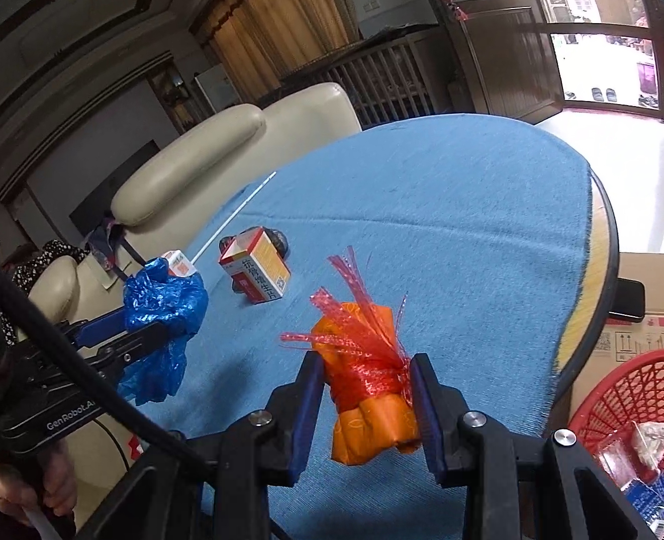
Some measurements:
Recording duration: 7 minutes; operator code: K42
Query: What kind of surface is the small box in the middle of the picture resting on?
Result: A table covered with a blue cloth
Query: The point at x=341, y=236 and the point at x=409, y=406: which of them is farther from the lens?
Result: The point at x=341, y=236.
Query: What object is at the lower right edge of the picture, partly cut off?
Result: A red basket
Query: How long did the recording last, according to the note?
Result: 7 minutes
Query: Guess how far the point at x=459, y=205 is from the lens.
Result: 35.7 cm.
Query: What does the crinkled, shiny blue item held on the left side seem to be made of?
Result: It seems to be made of thin plastic.
Query: Which is closer: the point at x=343, y=15, the point at x=617, y=286?
Result: The point at x=617, y=286.
Query: What is the distance between the camera and the point at x=489, y=51?
Result: 133.9 cm.
